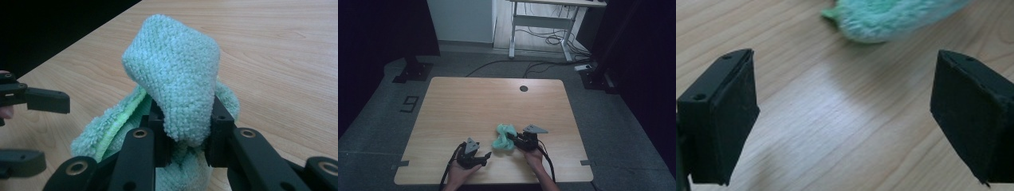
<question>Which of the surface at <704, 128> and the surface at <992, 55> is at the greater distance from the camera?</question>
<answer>The surface at <992, 55>.</answer>
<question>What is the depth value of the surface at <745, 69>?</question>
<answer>9.1 centimetres.</answer>
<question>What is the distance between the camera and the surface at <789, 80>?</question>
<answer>14.9 centimetres.</answer>
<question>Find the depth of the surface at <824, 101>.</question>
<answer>14.6 centimetres.</answer>
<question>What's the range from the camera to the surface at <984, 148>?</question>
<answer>8.1 centimetres.</answer>
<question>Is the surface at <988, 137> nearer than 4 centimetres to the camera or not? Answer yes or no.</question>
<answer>No.</answer>
